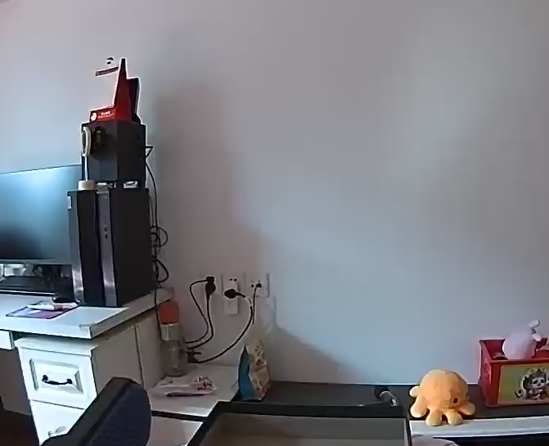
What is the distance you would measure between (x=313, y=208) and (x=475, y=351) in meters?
0.746

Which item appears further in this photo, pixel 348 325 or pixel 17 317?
pixel 348 325

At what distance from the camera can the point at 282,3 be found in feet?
5.624

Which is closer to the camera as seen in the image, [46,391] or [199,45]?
[46,391]

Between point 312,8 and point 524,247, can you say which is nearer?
point 524,247

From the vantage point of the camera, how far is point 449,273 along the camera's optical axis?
1608 millimetres

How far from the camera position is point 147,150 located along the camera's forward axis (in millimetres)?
1841

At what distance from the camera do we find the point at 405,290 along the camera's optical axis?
5.393 ft

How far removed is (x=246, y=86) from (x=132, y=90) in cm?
40.4

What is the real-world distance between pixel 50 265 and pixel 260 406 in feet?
4.753

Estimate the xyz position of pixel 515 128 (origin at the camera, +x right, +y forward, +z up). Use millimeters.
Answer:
(801, 1540, 326)

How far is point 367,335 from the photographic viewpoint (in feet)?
5.509

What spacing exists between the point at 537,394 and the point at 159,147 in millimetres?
1557

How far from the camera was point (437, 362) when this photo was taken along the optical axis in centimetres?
162.5

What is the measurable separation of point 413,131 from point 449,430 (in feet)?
3.152

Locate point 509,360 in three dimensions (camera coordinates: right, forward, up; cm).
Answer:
(70.3, 137.2, -41.9)

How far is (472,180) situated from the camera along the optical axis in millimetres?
1581

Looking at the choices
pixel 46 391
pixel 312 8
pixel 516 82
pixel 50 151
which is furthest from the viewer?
pixel 50 151

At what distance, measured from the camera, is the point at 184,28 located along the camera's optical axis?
1.805 m

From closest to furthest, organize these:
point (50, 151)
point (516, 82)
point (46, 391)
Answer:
point (46, 391) → point (516, 82) → point (50, 151)

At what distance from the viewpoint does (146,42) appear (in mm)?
1843

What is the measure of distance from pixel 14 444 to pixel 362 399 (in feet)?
5.169

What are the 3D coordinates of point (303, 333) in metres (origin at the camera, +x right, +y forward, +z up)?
(0.095, 1.731, -0.384)
